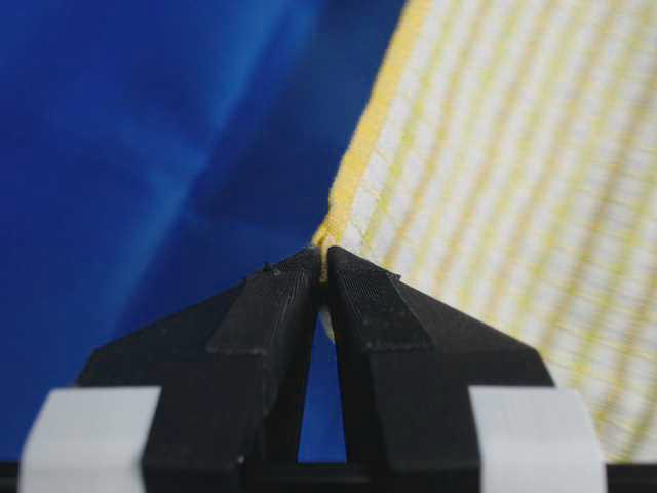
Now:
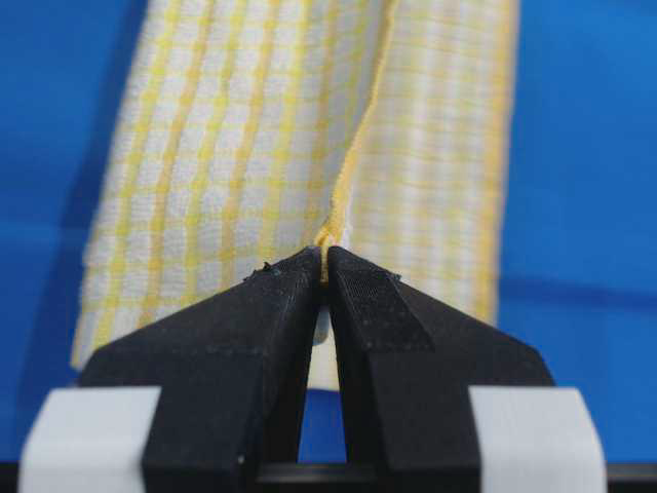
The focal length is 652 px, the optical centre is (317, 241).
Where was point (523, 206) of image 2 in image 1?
out of view
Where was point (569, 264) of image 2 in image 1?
out of view
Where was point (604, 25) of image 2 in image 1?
out of view
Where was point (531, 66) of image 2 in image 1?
out of view
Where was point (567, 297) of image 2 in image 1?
out of view
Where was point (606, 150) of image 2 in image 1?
out of view
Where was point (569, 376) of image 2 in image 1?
out of view
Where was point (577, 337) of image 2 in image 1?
out of view
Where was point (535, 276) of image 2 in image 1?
out of view
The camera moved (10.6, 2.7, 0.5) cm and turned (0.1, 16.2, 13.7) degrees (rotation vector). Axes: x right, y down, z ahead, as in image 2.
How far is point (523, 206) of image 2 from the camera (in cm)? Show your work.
Same point in image 1: out of view, so can't triangulate
Depth by eye ~ 27.1 cm
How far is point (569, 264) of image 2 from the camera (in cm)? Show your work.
Same point in image 1: out of view, so can't triangulate
Depth by eye ~ 26.5 cm
